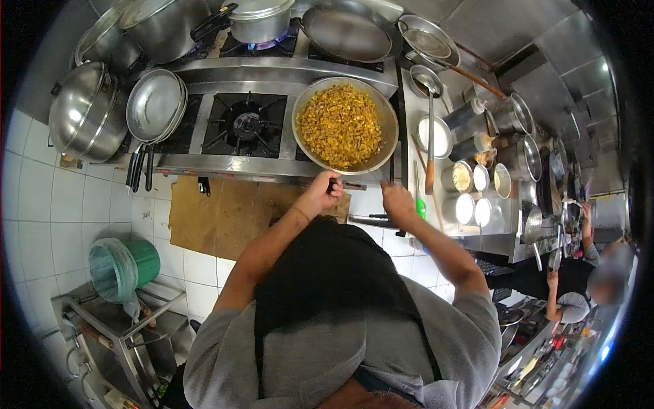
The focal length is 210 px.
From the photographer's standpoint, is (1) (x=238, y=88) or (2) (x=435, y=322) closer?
(2) (x=435, y=322)

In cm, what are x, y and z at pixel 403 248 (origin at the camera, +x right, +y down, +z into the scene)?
(59.5, 38.3, 146.9)

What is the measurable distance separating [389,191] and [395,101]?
449mm

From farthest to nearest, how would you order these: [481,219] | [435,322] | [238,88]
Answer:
[238,88]
[481,219]
[435,322]

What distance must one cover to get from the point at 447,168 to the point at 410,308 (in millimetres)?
651

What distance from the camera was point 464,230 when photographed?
693 millimetres

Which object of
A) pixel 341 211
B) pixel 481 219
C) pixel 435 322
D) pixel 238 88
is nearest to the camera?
pixel 435 322

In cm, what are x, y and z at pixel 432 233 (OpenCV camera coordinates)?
(24.7, 8.4, 42.7)

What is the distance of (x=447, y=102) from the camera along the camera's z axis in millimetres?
743

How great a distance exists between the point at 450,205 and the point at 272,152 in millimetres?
693

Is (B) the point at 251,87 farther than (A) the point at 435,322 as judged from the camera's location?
Yes

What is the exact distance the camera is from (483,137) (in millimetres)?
541

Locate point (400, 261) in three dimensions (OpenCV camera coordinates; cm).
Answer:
(57.9, 49.3, 147.6)

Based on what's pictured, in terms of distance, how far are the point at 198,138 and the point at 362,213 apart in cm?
108.7

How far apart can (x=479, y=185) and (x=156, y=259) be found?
1912 mm

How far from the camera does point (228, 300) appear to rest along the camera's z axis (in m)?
0.306

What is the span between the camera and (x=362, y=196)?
143.8 centimetres

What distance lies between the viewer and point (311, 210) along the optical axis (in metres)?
0.500

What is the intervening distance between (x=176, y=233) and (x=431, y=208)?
4.844 ft

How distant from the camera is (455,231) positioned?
2.255ft

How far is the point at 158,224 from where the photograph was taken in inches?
43.89

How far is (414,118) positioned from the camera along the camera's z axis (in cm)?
70.4
